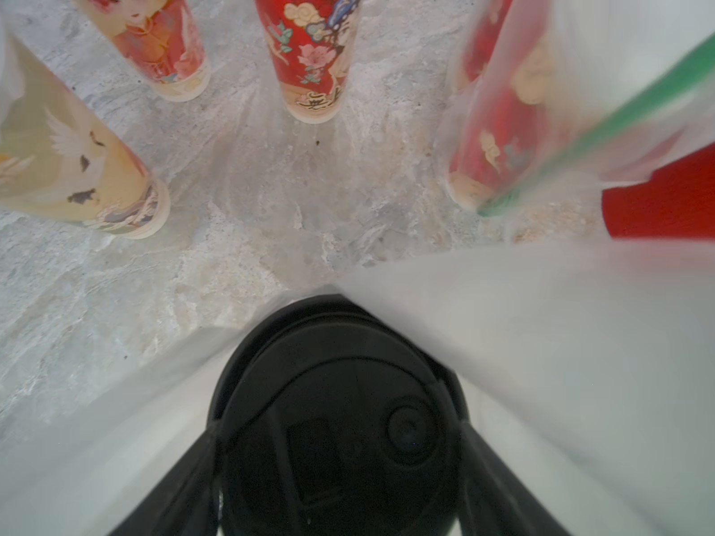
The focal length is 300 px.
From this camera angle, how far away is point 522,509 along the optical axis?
0.063 meters

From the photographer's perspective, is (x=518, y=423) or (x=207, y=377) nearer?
(x=207, y=377)

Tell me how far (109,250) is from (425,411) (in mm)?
297

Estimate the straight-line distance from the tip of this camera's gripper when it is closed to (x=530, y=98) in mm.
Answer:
180

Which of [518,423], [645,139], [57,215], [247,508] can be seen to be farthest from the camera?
[518,423]

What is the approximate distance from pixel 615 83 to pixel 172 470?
19.7 cm

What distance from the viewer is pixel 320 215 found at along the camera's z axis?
284 mm

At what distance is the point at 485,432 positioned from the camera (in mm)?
271

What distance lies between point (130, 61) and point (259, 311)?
21.2 centimetres

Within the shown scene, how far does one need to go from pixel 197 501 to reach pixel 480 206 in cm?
27.0

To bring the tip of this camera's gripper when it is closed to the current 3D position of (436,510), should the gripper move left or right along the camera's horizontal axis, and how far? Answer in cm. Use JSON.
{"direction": "right", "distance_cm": 2.6}

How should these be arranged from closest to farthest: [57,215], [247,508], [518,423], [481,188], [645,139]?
[247,508], [645,139], [57,215], [481,188], [518,423]

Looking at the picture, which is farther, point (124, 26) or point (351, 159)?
point (351, 159)

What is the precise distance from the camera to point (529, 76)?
0.160 m

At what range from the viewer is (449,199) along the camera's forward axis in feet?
0.981

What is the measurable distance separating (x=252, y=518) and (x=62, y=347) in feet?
0.893

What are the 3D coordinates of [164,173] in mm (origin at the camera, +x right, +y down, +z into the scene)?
(-179, -81, 272)

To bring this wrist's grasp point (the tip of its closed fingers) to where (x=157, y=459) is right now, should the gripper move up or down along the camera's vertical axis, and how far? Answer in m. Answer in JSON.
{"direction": "down", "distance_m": 0.097}

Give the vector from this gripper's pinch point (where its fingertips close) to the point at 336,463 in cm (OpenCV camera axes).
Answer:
(-0.3, 0.4, -0.6)

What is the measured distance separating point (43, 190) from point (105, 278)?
0.126 m

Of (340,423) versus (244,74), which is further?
(244,74)

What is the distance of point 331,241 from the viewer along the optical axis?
11.12 inches

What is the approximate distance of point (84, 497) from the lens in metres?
0.232

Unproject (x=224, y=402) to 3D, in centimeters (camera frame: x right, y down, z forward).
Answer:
(-4.5, 4.2, 10.0)

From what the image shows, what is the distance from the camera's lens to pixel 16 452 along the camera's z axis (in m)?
0.232

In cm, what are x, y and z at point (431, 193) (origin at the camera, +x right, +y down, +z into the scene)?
(7.3, -6.9, 30.0)

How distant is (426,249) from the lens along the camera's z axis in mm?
292
